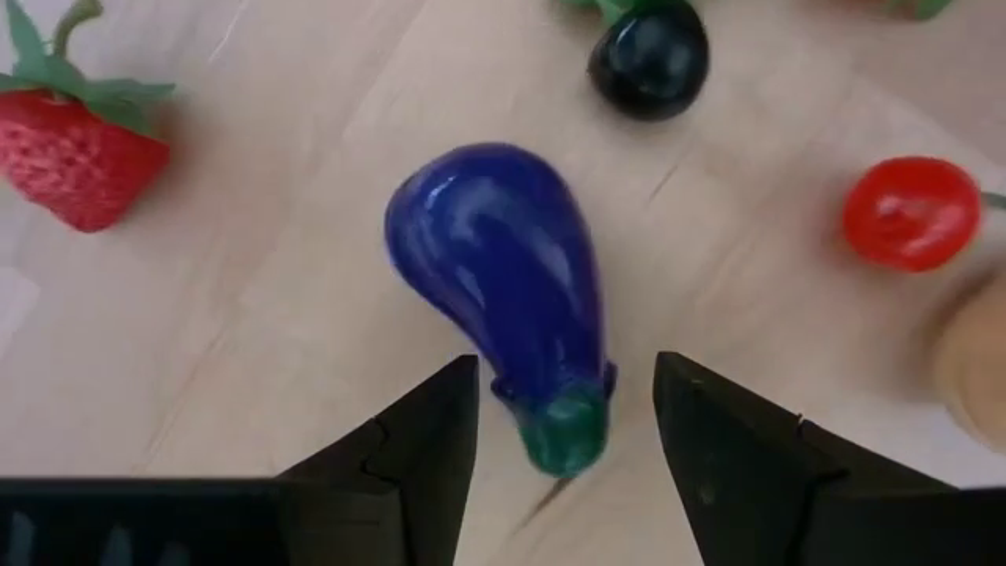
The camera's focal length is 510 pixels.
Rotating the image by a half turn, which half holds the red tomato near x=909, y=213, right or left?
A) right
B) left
B) left
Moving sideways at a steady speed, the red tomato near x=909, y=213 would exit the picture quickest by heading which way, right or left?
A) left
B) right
B) right
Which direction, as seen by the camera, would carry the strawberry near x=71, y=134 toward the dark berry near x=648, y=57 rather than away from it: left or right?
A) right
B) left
A) right
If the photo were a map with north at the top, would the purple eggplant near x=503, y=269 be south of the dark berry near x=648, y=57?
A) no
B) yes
B) yes
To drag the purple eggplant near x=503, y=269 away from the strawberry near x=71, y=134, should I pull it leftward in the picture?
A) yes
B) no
B) no
